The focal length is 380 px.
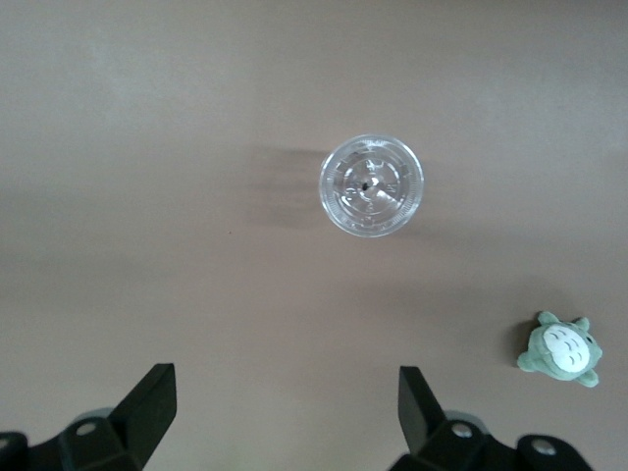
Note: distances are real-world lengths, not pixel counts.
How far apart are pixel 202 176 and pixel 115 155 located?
0.113 m

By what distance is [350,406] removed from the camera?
0.586 m

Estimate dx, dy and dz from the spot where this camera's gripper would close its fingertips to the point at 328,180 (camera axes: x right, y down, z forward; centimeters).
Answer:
(2.2, -11.4, 19.8)

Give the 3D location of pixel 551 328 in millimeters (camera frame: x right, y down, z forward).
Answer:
(327, 127, 523)

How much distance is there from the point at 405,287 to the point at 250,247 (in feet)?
0.740

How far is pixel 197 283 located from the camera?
0.529 metres

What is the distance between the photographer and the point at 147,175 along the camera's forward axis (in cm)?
49.1

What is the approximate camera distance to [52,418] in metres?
0.575

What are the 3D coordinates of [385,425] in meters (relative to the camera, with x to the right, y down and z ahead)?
(0.109, 0.298, 0.597)

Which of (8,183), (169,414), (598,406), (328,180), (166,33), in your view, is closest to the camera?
(169,414)

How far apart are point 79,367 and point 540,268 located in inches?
27.02

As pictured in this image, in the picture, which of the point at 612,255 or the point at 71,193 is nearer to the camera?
the point at 71,193

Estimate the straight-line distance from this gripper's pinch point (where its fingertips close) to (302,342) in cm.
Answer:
40.5

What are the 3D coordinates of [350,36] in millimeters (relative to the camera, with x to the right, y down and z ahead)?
(42, -243, 458)

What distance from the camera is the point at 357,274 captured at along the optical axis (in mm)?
534

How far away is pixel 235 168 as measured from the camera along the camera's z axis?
492 millimetres

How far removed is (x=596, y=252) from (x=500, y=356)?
0.663 ft

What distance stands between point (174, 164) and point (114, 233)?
0.416ft

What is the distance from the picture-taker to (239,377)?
22.36 inches

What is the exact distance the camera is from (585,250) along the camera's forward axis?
535mm

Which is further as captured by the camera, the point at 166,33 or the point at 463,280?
the point at 463,280

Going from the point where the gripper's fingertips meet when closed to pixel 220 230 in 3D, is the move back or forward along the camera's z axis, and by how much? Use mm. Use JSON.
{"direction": "forward", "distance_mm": 348}

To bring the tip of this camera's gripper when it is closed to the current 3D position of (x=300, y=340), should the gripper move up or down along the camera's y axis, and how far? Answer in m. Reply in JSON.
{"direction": "down", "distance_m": 0.093}

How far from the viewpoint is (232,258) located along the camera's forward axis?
1.713ft

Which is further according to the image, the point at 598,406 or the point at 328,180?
the point at 598,406

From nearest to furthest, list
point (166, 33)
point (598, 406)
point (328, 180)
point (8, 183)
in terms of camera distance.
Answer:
point (328, 180) → point (166, 33) → point (8, 183) → point (598, 406)

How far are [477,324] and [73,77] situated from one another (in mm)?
634
